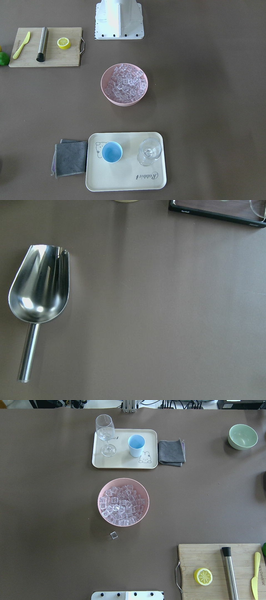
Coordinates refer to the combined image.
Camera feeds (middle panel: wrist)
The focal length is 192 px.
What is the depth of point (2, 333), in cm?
35.8
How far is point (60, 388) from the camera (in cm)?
36.2
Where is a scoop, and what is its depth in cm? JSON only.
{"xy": [40, 297], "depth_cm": 34.9}
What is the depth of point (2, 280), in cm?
36.1
